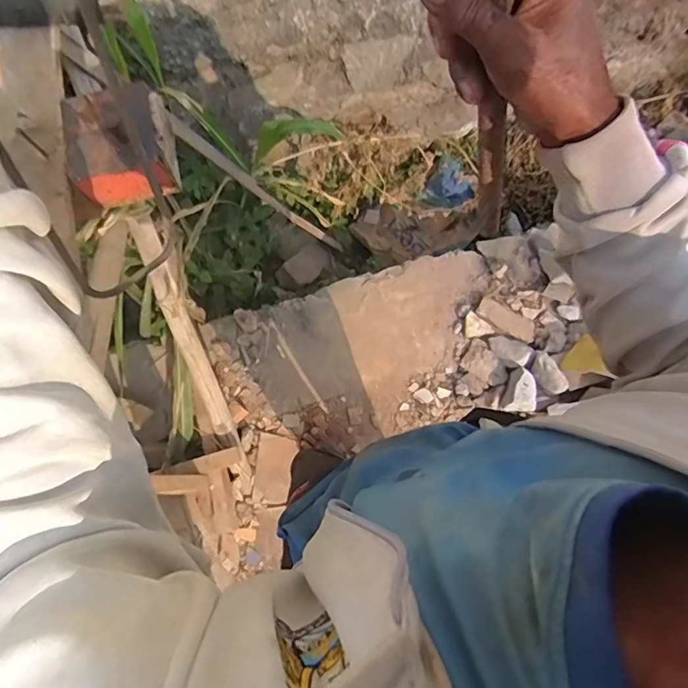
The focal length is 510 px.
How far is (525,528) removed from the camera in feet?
0.677

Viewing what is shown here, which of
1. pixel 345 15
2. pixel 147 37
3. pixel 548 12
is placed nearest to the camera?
pixel 548 12

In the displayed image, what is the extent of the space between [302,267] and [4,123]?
1466mm

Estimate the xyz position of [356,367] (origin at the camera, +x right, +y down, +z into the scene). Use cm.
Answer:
(3.6, 6.9, 148.6)

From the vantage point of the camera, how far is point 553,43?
0.277 metres

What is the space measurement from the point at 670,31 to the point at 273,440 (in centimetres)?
198.0

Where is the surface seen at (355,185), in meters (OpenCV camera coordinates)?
(0.043, -0.593, 1.889)

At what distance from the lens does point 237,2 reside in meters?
1.322

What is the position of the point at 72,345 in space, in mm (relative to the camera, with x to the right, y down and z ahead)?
(-145, 1, 270)

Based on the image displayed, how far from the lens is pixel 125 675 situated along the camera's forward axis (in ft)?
0.627

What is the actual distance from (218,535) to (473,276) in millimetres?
1038

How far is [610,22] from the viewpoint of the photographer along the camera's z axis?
1682 millimetres

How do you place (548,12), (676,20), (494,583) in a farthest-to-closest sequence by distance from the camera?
(676,20) > (548,12) > (494,583)

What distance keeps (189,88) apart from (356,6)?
21.15 inches

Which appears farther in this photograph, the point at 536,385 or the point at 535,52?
the point at 536,385

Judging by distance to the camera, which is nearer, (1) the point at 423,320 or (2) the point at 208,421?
(2) the point at 208,421

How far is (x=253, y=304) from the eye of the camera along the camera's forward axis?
6.483ft

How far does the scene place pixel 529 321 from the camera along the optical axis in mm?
1485

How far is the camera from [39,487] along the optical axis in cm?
24.3

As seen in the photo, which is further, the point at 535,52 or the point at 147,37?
the point at 147,37

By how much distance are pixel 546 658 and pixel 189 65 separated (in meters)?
1.638

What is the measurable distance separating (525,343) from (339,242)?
870 millimetres

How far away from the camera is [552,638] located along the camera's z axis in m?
0.160
